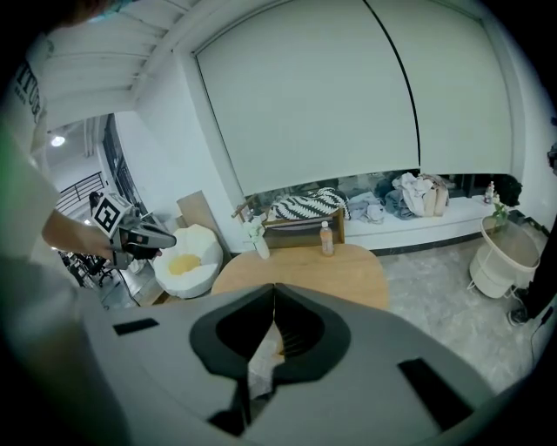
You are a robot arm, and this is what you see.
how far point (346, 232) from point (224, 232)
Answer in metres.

1.347 m

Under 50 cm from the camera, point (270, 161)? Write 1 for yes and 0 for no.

0

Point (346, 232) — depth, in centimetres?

107.6 cm

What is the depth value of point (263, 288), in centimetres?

9.9 cm

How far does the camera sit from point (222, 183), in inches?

47.5 in

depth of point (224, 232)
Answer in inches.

62.0 in

